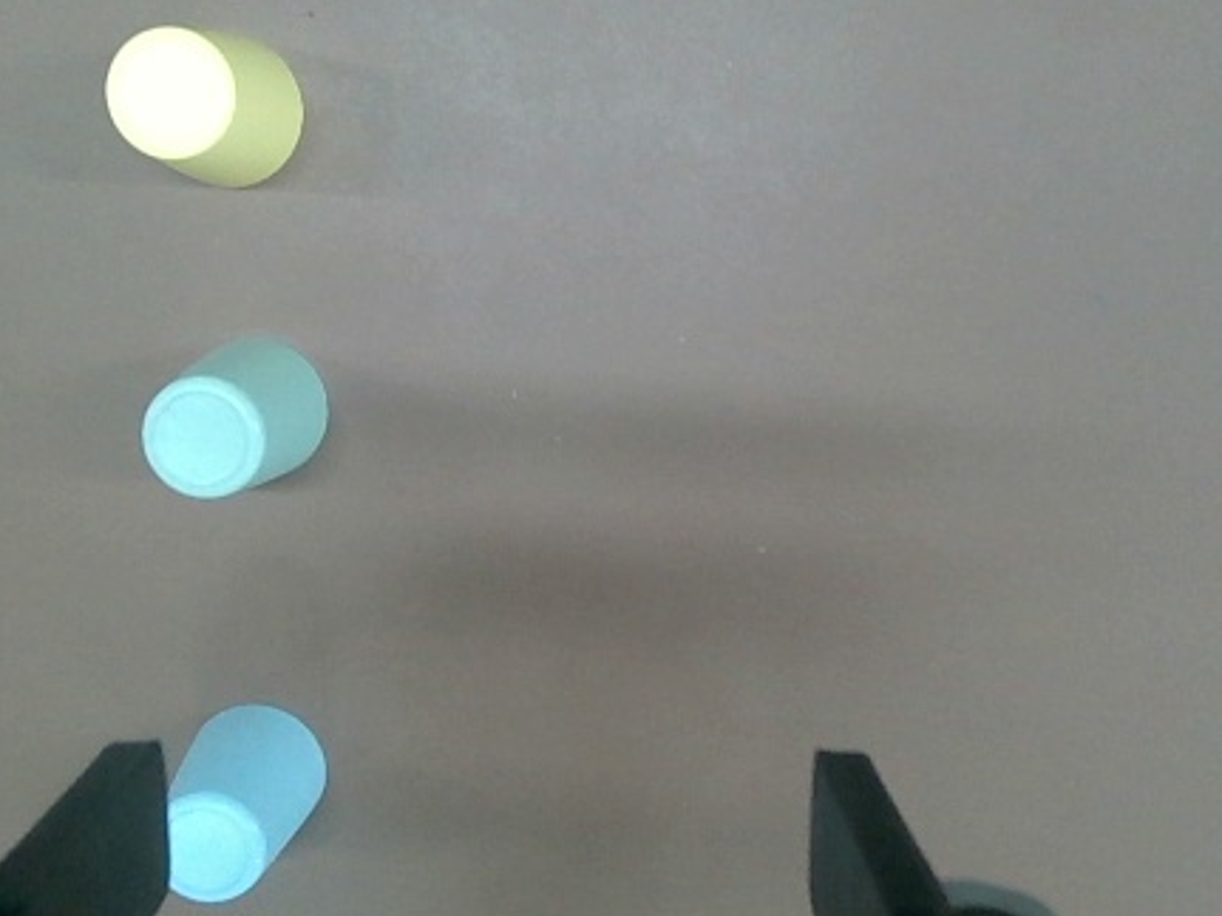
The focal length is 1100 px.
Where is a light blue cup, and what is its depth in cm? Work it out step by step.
Location: (239, 421)
Opposite edges: (202, 357), (264, 481)
Size in the image = √((264 - 202)² + (481 - 357)²) = 139 px
True size ≈ 6.6 cm
Depth = focal length · true size / size in the image = 1100 · 6.6 / 139 = 52.2 cm
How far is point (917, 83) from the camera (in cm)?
54.6
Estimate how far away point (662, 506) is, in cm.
57.8
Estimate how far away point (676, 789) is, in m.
0.601
